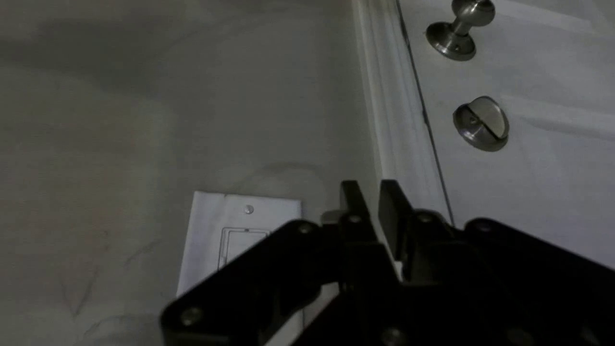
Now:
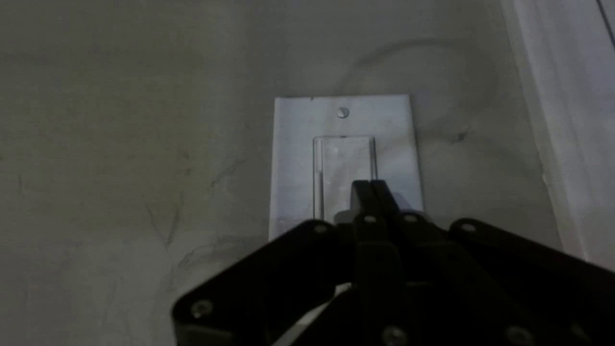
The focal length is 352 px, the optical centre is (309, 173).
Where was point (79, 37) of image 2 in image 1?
[16, 112]
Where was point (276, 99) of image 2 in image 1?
[196, 192]
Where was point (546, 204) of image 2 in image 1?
hidden
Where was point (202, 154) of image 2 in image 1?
[122, 233]
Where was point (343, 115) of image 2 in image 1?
[248, 211]
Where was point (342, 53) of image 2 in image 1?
[254, 160]
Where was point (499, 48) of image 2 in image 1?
[367, 173]
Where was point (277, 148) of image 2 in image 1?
[191, 234]
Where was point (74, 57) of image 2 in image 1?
[7, 129]
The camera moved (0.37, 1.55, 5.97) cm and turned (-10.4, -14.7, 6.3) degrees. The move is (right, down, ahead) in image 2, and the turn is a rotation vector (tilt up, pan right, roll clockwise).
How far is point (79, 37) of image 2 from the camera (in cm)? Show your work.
Same point in image 1: (16, 112)
Lens distortion: small
Corrected for the turn = (16, 112) rotated by (10.4, 14.7, -6.3) degrees = (130, 83)
Shift in x = 130 - 79 = 51 px
Pixels from centre = 130 - 309 = -179 px
Depth = (focal length * move right - pixels from centre * move ahead) / shift = (352 * 0.37 - (-179) * 5.97) / 51 = (130.24 - (-1068.63)) / 51 = 1198.87 / 51 = 23.5 cm
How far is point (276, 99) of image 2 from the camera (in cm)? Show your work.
Same point in image 1: (196, 192)
Lens distortion: small
Corrected for the turn = (196, 192) rotated by (10.4, 14.7, -6.3) degrees = (289, 135)
Shift in y = 135 - 99 = 36 px
Pixels from centre = 135 - 173 = -38 px
Depth = (focal length * move down - pixels from centre * move ahead) / shift = (352 * 1.55 - (-38) * 5.97) / 36 = (545.6 - (-226.86)) / 36 = 772.46 / 36 = 21.5 cm
